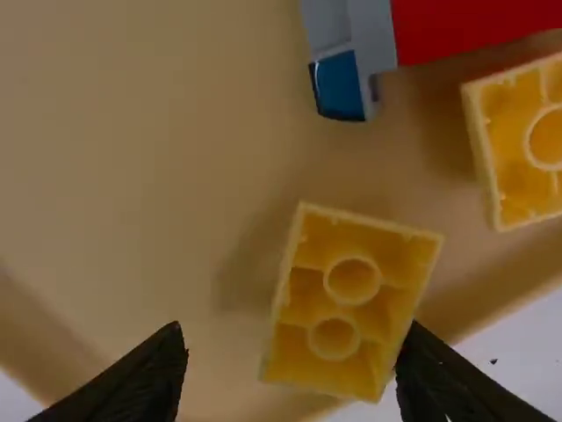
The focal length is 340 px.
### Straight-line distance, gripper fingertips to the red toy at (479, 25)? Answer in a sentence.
Measured from the fingertips, the red toy at (479, 25) is 0.084 m away.

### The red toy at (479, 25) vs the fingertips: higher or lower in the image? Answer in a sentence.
In the image, the red toy at (479, 25) appears higher than the fingertips.

